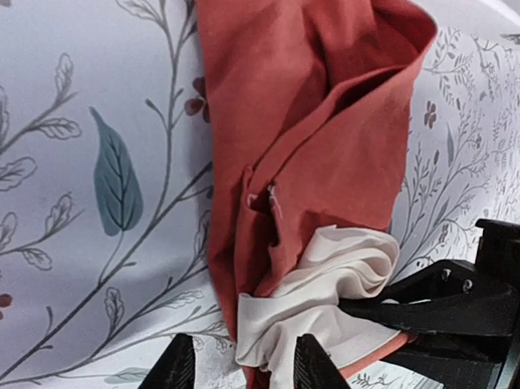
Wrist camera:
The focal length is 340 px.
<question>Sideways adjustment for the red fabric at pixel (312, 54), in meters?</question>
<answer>Right: 0.023 m.</answer>
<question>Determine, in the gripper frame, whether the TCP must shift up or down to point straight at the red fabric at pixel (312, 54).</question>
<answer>Up.</answer>
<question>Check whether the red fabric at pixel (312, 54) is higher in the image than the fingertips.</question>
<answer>Yes.</answer>
